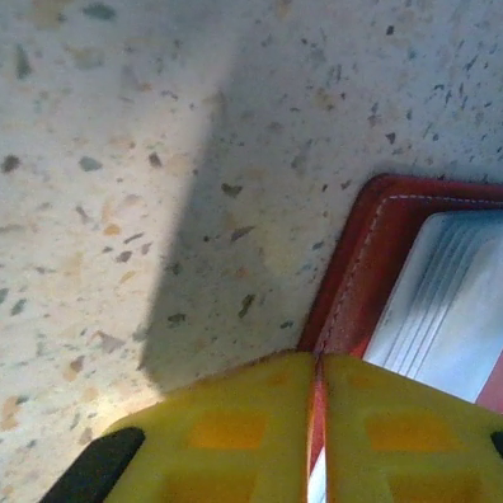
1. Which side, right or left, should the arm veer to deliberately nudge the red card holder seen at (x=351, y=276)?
right
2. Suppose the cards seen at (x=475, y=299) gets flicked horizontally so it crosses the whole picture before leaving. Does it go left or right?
left
